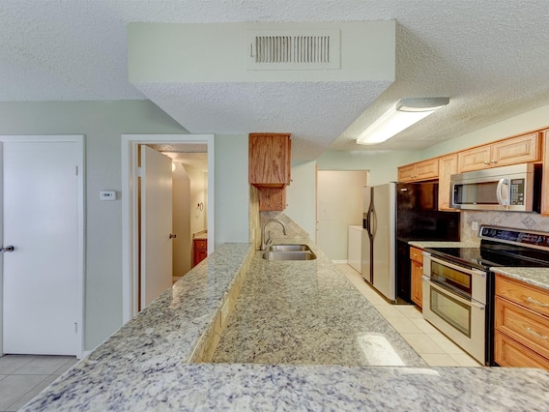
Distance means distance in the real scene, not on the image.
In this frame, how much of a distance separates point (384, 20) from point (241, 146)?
1.35 m

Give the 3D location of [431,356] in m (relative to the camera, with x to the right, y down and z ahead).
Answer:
(1.44, 1.38, 2.27)

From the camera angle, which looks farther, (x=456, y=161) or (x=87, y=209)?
(x=456, y=161)

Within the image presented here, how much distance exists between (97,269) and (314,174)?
2897 millimetres

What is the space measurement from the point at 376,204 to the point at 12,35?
12.8ft

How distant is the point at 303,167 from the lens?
378cm

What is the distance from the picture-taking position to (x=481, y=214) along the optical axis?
2.92m

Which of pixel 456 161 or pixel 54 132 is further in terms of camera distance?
pixel 456 161

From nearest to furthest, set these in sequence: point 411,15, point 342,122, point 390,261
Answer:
1. point 411,15
2. point 342,122
3. point 390,261

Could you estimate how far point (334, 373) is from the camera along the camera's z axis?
544mm

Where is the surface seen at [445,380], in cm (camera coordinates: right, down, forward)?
(36, 37, 52)

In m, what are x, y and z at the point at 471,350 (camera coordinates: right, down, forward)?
(1.74, 1.27, 2.18)

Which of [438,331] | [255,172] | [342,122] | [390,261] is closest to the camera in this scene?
[342,122]

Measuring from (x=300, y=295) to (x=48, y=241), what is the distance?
2294 millimetres

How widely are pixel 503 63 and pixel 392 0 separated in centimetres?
104

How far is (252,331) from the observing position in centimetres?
102

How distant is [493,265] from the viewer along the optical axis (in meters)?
2.05

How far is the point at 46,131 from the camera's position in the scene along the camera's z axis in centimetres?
220

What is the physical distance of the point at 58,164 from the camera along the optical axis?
219 cm

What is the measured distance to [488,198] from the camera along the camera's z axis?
7.83 feet

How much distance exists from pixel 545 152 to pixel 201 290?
107 inches

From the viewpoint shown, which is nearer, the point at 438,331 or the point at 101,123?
the point at 101,123

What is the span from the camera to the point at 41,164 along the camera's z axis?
219cm
